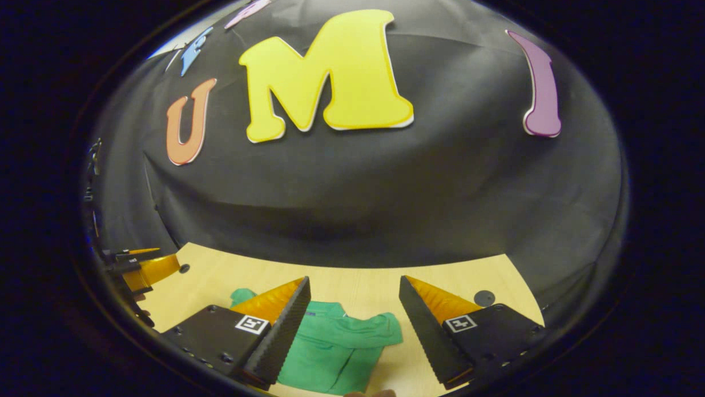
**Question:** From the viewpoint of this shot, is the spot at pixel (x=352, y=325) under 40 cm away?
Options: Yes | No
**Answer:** Yes

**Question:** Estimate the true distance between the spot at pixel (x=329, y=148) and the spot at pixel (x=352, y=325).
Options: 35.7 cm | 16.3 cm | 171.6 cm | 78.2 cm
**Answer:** 35.7 cm

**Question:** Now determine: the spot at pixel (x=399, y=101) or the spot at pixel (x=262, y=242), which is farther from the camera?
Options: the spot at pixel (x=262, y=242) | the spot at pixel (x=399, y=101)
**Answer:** the spot at pixel (x=262, y=242)

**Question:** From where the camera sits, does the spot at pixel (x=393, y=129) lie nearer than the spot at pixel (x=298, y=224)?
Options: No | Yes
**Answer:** Yes

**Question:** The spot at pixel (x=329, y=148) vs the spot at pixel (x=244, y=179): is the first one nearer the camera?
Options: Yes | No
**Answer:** Yes

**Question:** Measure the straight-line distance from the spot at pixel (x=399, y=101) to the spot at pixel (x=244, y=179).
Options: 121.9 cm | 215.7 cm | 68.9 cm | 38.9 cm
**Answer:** 38.9 cm

